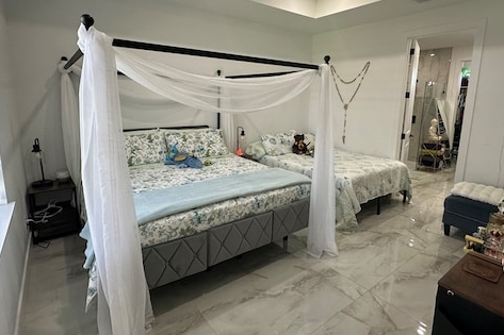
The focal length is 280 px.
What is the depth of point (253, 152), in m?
4.311
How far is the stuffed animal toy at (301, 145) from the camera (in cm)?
450.8
